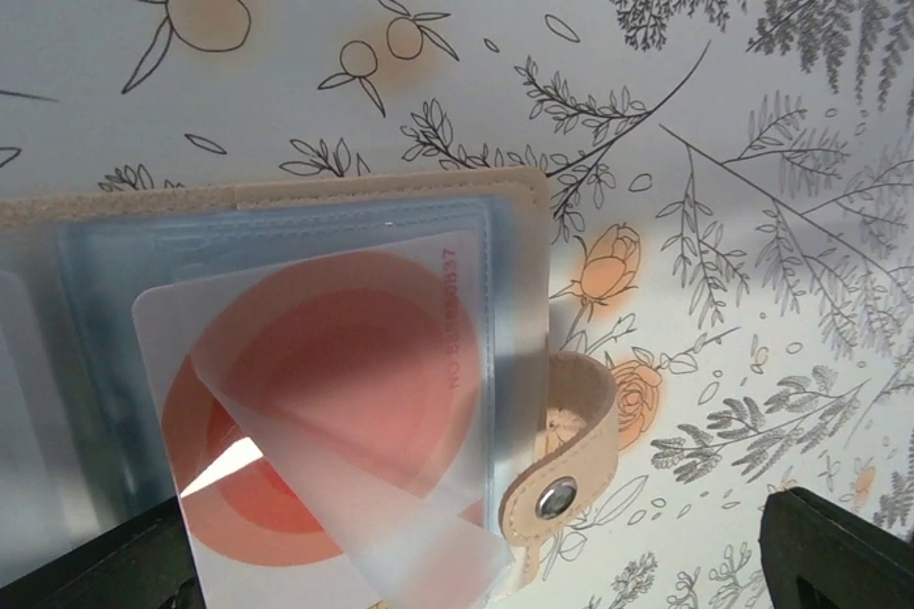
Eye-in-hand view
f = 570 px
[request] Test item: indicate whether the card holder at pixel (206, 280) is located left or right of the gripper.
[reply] left
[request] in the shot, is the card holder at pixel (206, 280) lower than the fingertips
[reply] no
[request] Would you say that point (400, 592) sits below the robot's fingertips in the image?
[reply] yes
